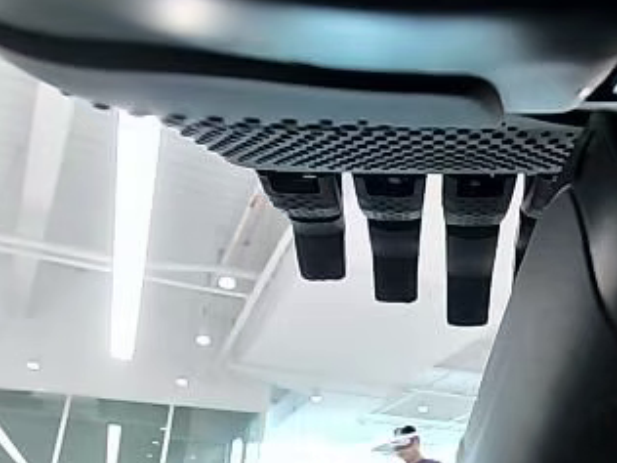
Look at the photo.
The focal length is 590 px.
Of the spot at x=582, y=335 and the spot at x=260, y=133, the lower depth value goes to the spot at x=582, y=335.
Between the spot at x=506, y=192 and the spot at x=508, y=106, the one lying at greater depth is the spot at x=506, y=192.
With the spot at x=434, y=77 set to zero depth, the spot at x=535, y=211 sits at 59 millimetres.
In camera coordinates, the spot at x=498, y=419 has a depth of 66 millimetres.
